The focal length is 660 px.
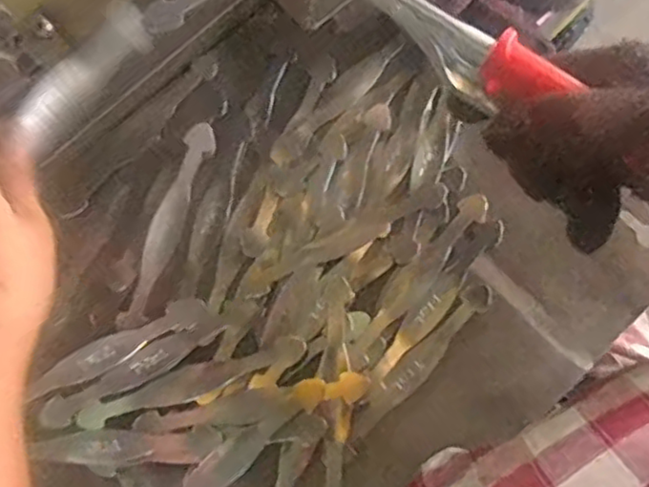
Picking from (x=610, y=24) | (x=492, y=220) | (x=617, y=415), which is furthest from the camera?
(x=610, y=24)

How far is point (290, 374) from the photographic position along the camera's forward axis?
0.412 m

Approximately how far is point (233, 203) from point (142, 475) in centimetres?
17.9

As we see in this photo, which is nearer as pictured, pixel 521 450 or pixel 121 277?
pixel 521 450

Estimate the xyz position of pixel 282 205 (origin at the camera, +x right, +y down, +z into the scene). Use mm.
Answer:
(-28, -25, 440)

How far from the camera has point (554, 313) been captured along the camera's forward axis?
425 mm

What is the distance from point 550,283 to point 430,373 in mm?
99

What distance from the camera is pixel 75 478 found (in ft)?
1.322

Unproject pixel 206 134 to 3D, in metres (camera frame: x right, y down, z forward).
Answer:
(-0.079, -0.073, 0.443)

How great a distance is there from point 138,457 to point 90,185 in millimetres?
179

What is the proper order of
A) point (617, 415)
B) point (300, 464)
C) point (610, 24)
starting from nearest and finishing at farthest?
point (617, 415) < point (300, 464) < point (610, 24)

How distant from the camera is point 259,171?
44.4cm

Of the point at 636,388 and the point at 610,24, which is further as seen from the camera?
the point at 610,24

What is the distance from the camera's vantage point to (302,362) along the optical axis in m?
0.413

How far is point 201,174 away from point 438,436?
22.6 centimetres

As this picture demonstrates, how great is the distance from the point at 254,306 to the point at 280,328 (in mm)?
22

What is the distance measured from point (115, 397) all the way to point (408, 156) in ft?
0.812

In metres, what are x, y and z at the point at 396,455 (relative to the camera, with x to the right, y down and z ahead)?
(0.043, 0.127, 0.398)

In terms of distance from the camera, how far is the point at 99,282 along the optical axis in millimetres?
425

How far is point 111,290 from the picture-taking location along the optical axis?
1.394ft

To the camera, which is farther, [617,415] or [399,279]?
[399,279]

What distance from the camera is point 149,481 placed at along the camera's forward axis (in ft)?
1.330

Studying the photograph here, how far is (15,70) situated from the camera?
1.307 feet
